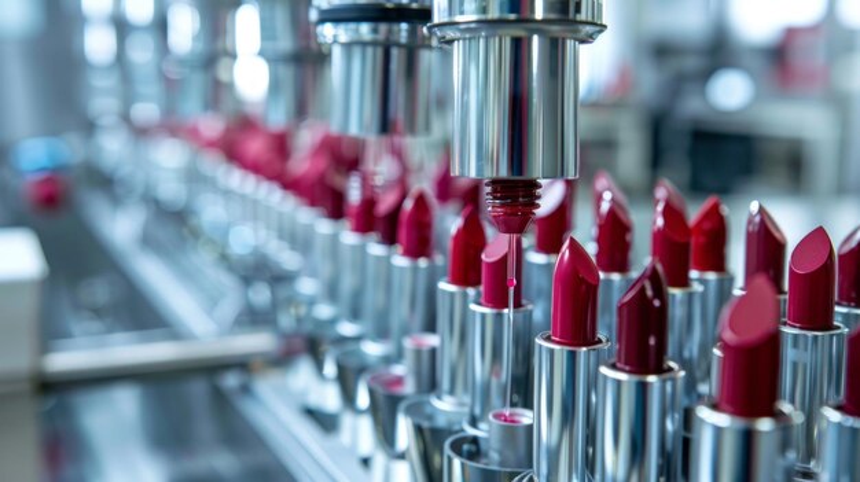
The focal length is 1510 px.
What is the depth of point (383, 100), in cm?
44.2
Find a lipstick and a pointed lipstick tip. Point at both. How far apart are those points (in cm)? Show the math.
Lipstick: pixel (811, 339), depth ≈ 34.8 cm
Pointed lipstick tip: pixel (574, 297), depth ≈ 34.1 cm
Offset across the image ≈ 5.6 cm
Depth offset = 34.8 - 34.1 = 0.7 cm
Distance = sqrt(offset across the image^2 + depth offset^2) = sqrt(5.6^2 + 0.7^2) = 5.6 cm
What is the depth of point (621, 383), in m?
0.332
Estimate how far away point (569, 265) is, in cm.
34.3
